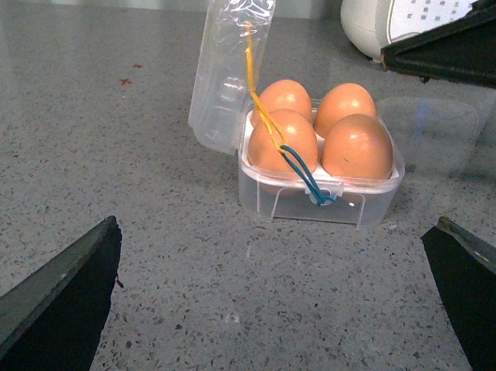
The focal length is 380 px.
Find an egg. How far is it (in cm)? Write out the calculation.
Pixel: (347, 98)
Edges: (315, 118), (370, 95)
Apparent size = √((370 - 315)² + (118 - 95)²) = 60 px
Physical size ≈ 4.1 cm
Distance = focal length · physical size / apparent size = 380 · 4.1 / 60 = 26.0 cm
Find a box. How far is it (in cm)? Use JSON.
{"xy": [243, 1], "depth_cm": 17.0}
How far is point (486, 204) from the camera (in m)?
0.257
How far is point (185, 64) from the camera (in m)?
0.458
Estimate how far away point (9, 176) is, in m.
0.255
